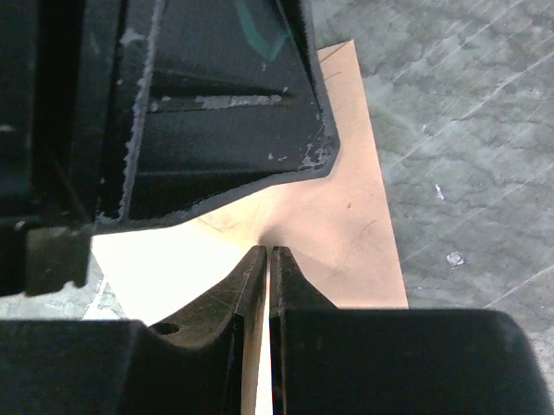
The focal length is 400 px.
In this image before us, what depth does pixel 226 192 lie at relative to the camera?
9.2 centimetres

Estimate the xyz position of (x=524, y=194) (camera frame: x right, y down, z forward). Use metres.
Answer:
(0.088, -0.005, 0.140)

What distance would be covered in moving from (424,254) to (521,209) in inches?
1.49

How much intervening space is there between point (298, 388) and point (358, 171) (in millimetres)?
114

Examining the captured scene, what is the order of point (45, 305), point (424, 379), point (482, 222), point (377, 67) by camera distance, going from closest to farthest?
point (424, 379) → point (377, 67) → point (482, 222) → point (45, 305)

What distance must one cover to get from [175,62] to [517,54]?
10.6cm

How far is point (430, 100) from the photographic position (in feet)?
0.420

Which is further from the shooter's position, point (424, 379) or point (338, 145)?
point (338, 145)

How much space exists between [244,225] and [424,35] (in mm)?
87

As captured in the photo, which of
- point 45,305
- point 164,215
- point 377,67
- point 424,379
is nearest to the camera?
point 424,379

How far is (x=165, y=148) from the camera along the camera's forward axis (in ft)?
0.260

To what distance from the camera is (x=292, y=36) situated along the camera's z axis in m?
0.091

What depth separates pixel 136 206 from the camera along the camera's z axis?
7.2cm

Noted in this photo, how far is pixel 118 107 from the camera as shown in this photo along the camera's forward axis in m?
0.057

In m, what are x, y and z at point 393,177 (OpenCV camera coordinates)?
(0.041, -0.010, 0.140)

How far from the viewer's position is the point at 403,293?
0.160 meters

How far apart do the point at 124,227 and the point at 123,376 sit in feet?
0.133

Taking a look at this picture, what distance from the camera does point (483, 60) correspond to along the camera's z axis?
0.122 metres

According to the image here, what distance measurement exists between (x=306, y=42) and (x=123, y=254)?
10.8 cm

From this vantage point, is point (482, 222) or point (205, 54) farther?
point (482, 222)

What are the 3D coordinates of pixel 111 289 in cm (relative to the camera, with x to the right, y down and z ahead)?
(-6.7, 3.3, 16.4)

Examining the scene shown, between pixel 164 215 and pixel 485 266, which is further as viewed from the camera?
pixel 485 266

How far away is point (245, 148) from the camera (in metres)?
0.096
